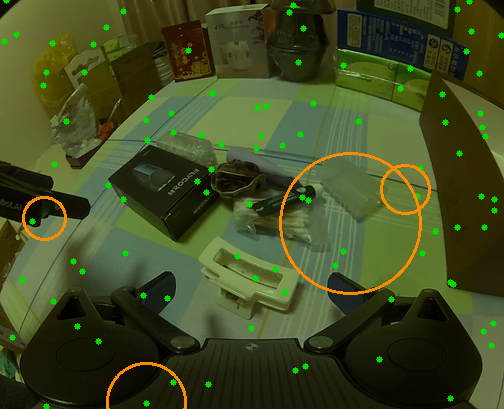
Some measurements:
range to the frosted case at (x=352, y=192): 0.245 meters
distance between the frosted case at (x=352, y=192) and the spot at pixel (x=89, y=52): 1.637 meters
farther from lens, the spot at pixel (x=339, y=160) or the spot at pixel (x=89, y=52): the spot at pixel (x=89, y=52)
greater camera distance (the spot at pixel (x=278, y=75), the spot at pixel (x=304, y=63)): the spot at pixel (x=278, y=75)
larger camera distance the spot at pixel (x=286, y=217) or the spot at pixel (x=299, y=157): the spot at pixel (x=299, y=157)
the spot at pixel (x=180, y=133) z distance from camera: 0.286 meters
